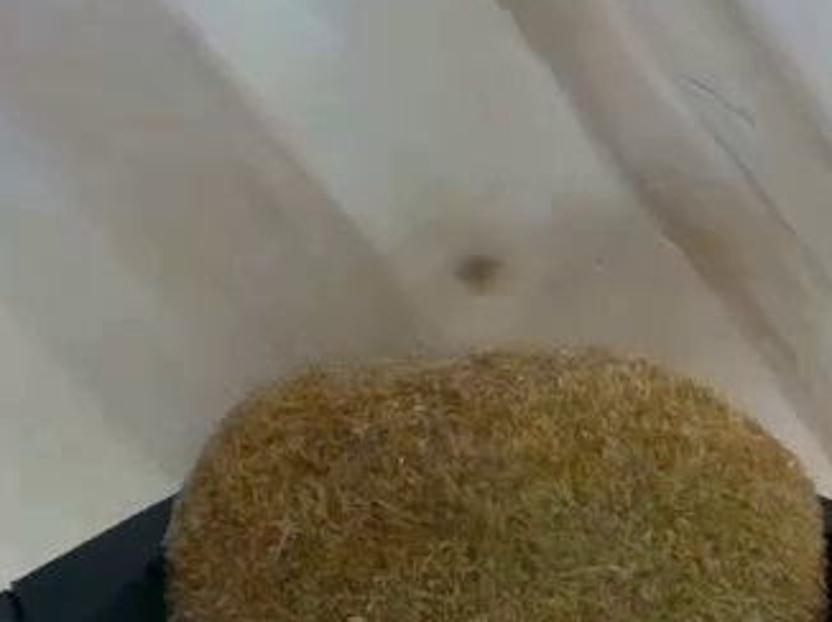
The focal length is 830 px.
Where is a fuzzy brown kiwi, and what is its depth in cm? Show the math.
Pixel: (498, 544)
Edge pixels: (172, 599), (823, 599)
Size in pixels = 823 - 172 = 651 px
True size ≈ 6.0 cm
Depth = focal length · true size / size in pixels = 830 · 6.0 / 651 = 7.6 cm
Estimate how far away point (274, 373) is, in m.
0.118
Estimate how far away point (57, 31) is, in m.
0.103
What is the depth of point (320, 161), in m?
0.109
